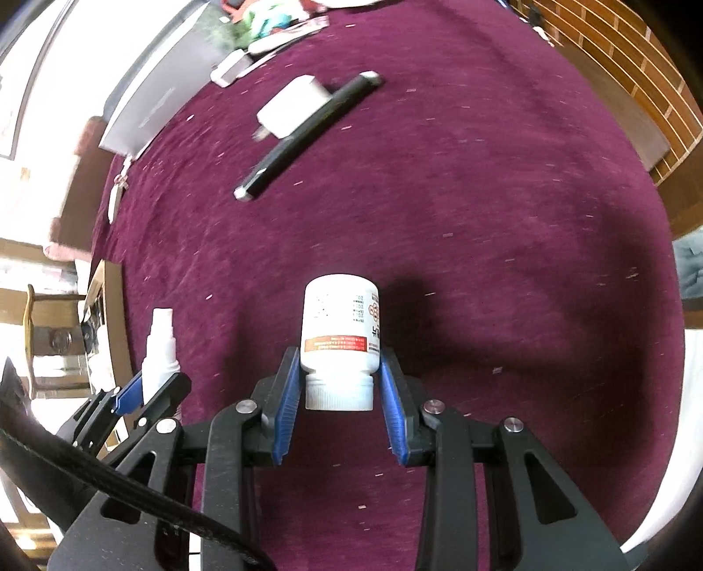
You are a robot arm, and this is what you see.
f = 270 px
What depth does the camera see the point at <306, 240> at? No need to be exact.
I'd estimate 7in.
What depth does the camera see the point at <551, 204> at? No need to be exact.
I'd estimate 4in.
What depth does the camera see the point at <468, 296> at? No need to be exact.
I'd estimate 5in.
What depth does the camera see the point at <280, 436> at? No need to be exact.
I'd estimate 3in.
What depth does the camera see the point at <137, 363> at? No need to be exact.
I'd estimate 11in.
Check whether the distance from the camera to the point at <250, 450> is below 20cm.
yes
